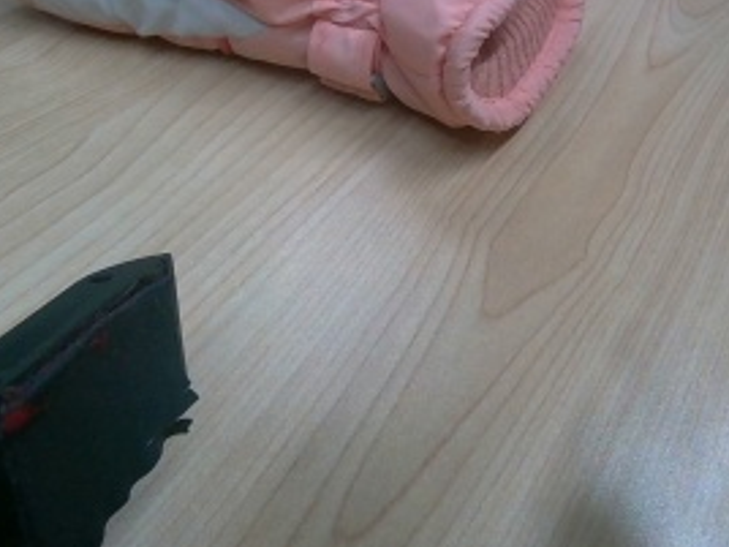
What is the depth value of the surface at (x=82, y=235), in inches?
6.2

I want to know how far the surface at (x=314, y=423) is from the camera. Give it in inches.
4.8

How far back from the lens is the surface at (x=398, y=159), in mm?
174

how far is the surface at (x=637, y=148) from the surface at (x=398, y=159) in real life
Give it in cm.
7.4

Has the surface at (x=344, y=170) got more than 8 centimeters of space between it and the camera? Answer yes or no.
yes

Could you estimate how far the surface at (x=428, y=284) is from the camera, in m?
0.145

